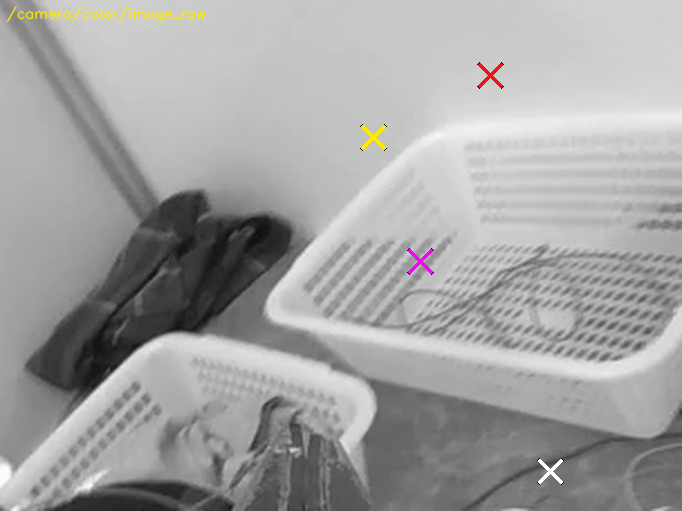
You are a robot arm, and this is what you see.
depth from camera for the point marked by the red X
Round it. 30 inches.
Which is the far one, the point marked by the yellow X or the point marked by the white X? The point marked by the yellow X.
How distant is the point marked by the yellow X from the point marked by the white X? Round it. 16 inches.
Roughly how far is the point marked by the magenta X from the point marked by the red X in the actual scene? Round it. 7 inches.
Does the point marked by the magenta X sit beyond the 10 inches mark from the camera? Yes.
